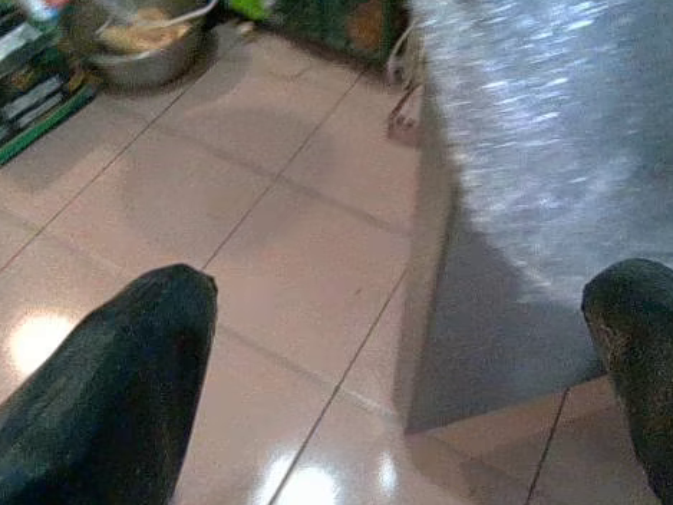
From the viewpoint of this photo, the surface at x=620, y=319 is 0.089 metres away.
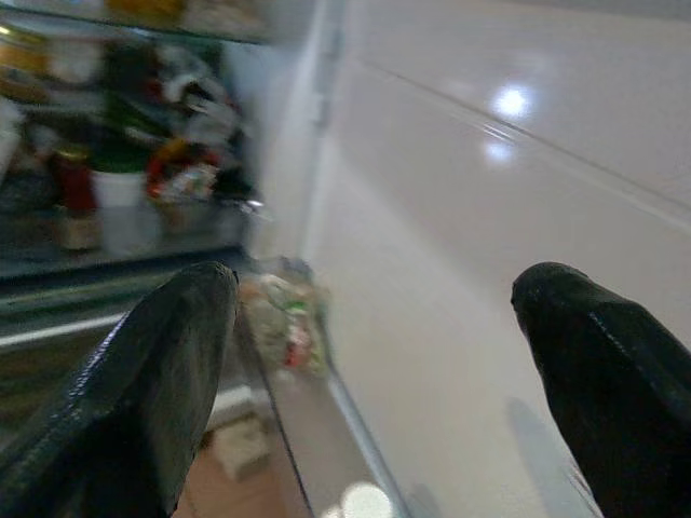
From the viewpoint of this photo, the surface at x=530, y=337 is 0.095 metres away.
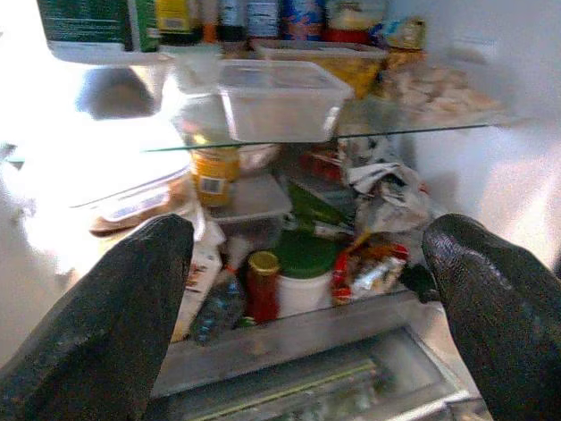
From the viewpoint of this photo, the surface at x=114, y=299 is 0.061 metres away.
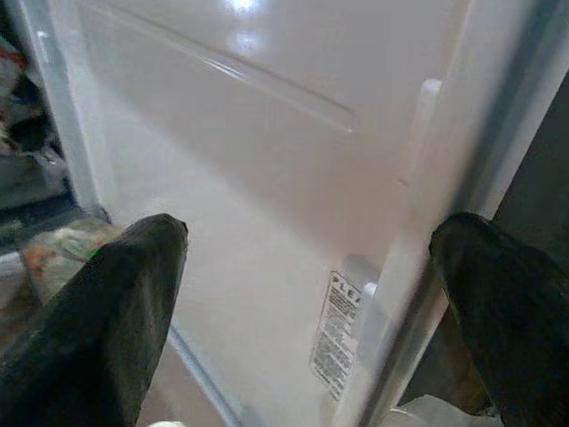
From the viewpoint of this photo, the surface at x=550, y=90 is 0.090 metres away.
